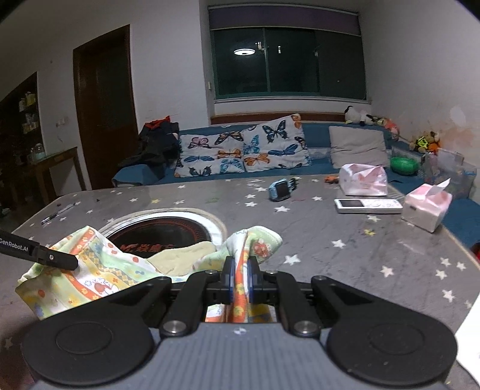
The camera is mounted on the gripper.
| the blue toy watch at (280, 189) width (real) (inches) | 2 |
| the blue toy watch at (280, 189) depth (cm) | 50 |
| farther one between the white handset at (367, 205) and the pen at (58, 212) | pen |
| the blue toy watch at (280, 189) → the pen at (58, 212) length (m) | 0.70 |
